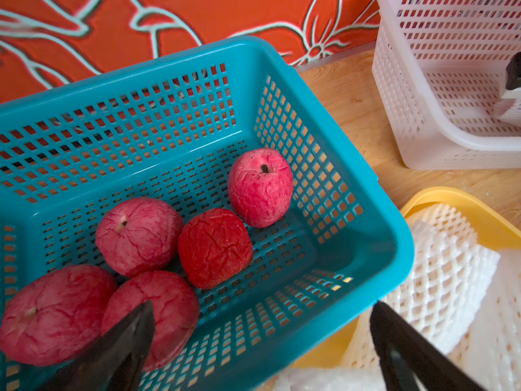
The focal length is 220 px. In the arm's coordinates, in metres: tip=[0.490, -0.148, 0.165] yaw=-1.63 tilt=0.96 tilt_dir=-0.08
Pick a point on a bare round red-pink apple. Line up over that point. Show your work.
Bare round red-pink apple: pixel (138, 231)
Where the gripper would land: (259, 314)
Gap right in the picture ≈ -0.105 m
Gap up in the picture ≈ 0.058 m
Picture right, in the arm's axes = (cos(yaw), sin(yaw)) = (cos(-1.63), sin(-1.63)) = (-0.059, -0.998)
Picture up, in the arm's axes = (-sin(yaw), cos(yaw)) = (0.998, -0.059)
Move = gap right × picture right + gap up × picture up = -0.105 × (-0.059, -0.998) + 0.058 × (0.998, -0.059) = (0.064, 0.101) m
Goal = tip + move = (0.490, -0.148) + (0.064, 0.101) = (0.554, -0.047) m
Length of the move = √(0.064² + 0.101²) = 0.120 m
Lined up before the move (within 0.02 m)? 0.120 ≥ 0.02, so no
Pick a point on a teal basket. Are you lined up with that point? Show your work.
Teal basket: pixel (148, 129)
Where the gripper would land: (259, 314)
Gap right in the picture ≈ -0.128 m
Gap up in the picture ≈ 0.174 m
Picture right, in the arm's axes = (cos(yaw), sin(yaw)) = (cos(-1.63), sin(-1.63)) = (-0.059, -0.998)
Picture up, in the arm's axes = (-sin(yaw), cos(yaw)) = (0.998, -0.059)
Move = gap right × picture right + gap up × picture up = -0.128 × (-0.059, -0.998) + 0.174 × (0.998, -0.059) = (0.181, 0.117) m
Goal = tip + move = (0.490, -0.148) + (0.181, 0.117) = (0.671, -0.031) m
Length of the move = √(0.181² + 0.117²) = 0.216 m
Lined up (within 0.02 m)? 0.216 ≥ 0.02, so no
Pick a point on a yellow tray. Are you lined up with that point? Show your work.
Yellow tray: pixel (500, 235)
Where the gripper would land: (259, 314)
Gap right in the picture ≈ 0.228 m
Gap up in the picture ≈ 0.061 m
Picture right, in the arm's axes = (cos(yaw), sin(yaw)) = (cos(-1.63), sin(-1.63)) = (-0.059, -0.998)
Picture up, in the arm's axes = (-sin(yaw), cos(yaw)) = (0.998, -0.059)
Move = gap right × picture right + gap up × picture up = 0.228 × (-0.059, -0.998) + 0.061 × (0.998, -0.059) = (0.047, -0.231) m
Goal = tip + move = (0.490, -0.148) + (0.047, -0.231) = (0.537, -0.379) m
Length of the move = √(0.047² + (-0.231)²) = 0.236 m
Lined up (within 0.02 m)? 0.236 ≥ 0.02, so no
